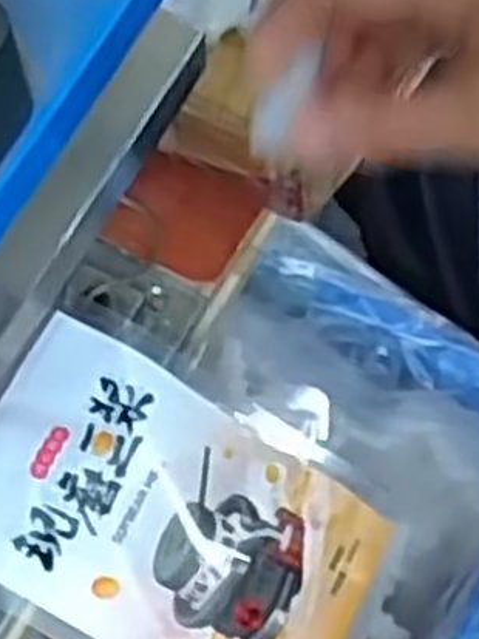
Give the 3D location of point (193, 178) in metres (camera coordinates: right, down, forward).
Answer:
(-0.019, -0.058, 0.471)

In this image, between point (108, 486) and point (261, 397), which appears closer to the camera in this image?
point (108, 486)

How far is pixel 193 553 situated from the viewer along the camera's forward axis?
0.378 metres

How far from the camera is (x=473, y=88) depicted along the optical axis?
12.27 inches

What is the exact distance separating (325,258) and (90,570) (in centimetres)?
29.9

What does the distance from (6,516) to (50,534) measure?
16 millimetres

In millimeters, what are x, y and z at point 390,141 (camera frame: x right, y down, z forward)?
(43, -50, 329)

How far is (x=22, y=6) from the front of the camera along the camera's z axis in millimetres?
232

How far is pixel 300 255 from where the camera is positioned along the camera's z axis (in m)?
0.622

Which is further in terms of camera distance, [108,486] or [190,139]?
[190,139]

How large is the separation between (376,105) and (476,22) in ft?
0.115

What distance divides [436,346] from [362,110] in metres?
0.297

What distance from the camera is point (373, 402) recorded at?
0.625 m

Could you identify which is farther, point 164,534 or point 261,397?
point 261,397

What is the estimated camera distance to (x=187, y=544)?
37.8cm

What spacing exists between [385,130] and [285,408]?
323 mm

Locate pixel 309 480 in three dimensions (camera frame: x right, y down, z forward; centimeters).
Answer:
(2.5, 5.9, 40.6)

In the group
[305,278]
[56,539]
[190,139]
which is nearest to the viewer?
[56,539]

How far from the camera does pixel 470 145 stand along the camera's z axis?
0.320m

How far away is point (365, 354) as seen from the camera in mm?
631

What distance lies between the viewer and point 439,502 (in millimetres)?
622

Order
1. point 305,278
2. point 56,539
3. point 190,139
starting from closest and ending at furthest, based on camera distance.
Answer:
point 56,539
point 190,139
point 305,278

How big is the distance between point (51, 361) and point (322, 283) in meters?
0.250
